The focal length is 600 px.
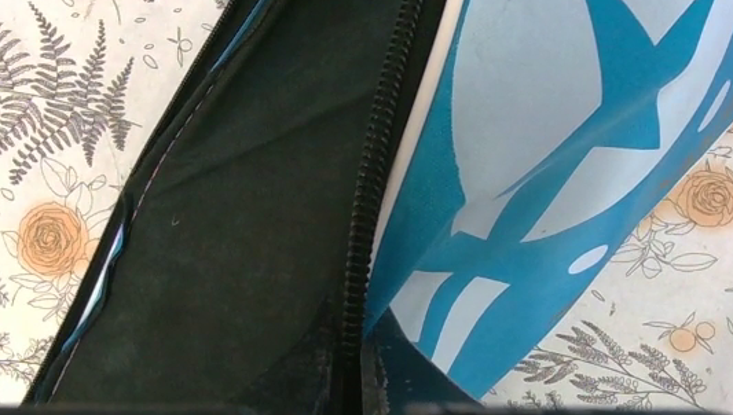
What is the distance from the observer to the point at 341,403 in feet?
0.278

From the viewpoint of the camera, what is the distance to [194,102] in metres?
0.305

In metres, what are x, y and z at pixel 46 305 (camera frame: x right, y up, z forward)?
(-0.169, -0.052, 0.308)

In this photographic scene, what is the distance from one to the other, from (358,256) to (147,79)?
24.5cm

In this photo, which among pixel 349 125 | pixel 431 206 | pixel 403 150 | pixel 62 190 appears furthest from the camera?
pixel 62 190

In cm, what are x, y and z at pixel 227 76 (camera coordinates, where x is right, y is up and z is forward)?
(-7.0, 6.6, 30.3)

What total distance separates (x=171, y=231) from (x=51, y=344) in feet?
0.296

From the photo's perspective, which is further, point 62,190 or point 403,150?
point 62,190

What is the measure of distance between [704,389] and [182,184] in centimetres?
26.9

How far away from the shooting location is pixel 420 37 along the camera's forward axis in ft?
0.371

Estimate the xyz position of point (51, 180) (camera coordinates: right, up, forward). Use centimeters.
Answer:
(-16.8, 1.4, 31.4)

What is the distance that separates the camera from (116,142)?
31.1cm

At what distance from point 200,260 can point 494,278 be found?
0.523ft

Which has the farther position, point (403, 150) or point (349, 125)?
point (349, 125)

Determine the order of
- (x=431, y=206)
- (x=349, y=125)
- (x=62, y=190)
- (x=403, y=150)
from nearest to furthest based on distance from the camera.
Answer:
(x=403, y=150) → (x=431, y=206) → (x=349, y=125) → (x=62, y=190)

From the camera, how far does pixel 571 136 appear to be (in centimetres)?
17.5

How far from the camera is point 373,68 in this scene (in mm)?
292

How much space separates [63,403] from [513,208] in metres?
0.256

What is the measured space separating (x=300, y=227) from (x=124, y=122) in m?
0.111

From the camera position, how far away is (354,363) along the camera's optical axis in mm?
96

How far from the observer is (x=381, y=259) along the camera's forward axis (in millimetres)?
124

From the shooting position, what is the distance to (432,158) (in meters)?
0.135

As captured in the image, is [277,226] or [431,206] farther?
[277,226]
